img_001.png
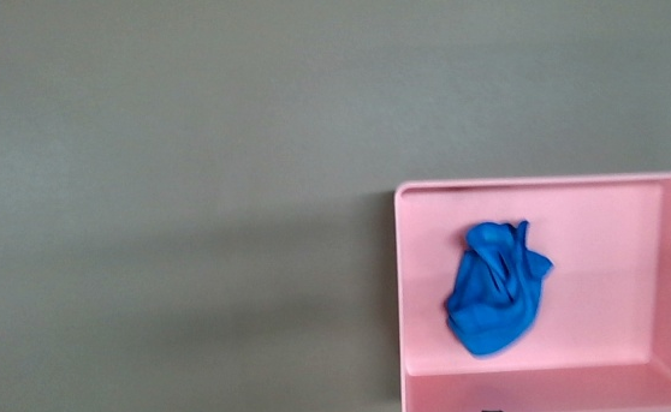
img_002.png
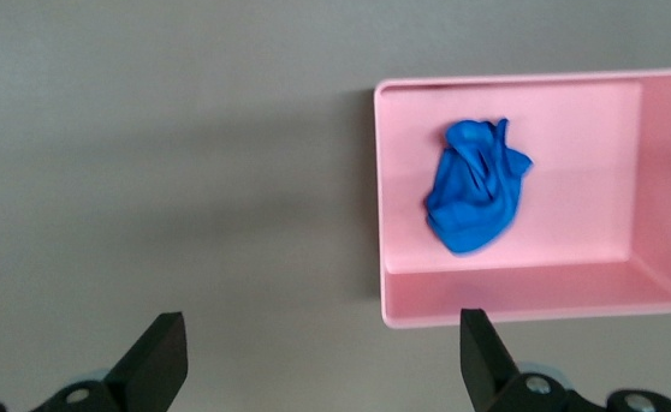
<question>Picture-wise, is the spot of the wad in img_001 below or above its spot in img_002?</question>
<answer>below</answer>
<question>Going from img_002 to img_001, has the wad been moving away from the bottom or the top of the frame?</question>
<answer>the top</answer>
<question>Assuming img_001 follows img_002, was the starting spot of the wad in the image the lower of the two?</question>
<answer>no</answer>
